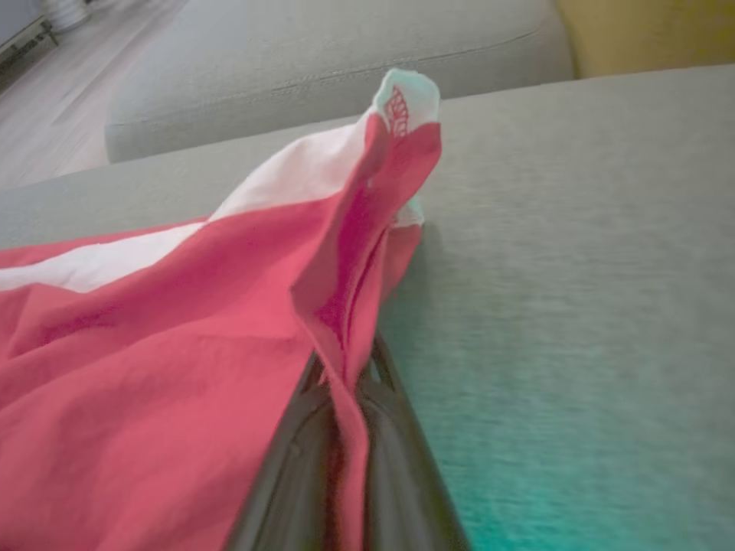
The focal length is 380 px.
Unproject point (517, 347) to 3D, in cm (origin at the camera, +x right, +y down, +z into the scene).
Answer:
(4.7, 2.3, 12.0)

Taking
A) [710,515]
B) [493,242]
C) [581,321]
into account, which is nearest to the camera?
[710,515]

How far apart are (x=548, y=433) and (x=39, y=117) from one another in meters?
2.153

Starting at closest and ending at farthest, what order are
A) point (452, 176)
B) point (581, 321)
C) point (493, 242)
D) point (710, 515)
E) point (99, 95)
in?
1. point (710, 515)
2. point (581, 321)
3. point (493, 242)
4. point (452, 176)
5. point (99, 95)

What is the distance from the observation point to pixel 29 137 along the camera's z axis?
1426 mm

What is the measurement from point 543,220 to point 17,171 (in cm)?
171.7

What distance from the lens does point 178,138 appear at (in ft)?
1.404

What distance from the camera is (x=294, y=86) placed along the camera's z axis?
0.399 m

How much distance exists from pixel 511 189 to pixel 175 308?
0.475 ft

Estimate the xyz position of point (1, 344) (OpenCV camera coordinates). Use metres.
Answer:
(-0.156, 0.029, 0.146)

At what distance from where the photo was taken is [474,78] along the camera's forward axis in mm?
382

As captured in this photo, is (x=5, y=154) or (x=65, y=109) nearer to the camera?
(x=5, y=154)

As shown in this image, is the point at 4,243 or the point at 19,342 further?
the point at 4,243

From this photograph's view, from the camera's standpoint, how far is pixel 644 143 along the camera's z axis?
17.5cm

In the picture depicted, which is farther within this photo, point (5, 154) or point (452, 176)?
point (5, 154)

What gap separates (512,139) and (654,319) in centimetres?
11.1

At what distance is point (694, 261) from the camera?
13.0 centimetres

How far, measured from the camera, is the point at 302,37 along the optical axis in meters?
0.415

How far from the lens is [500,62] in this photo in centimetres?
37.9

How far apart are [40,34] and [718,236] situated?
347.2cm

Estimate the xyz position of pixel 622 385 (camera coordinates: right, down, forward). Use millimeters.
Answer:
(72, 31, 107)

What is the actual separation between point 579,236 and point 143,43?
2.376 m

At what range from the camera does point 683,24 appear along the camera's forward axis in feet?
1.008
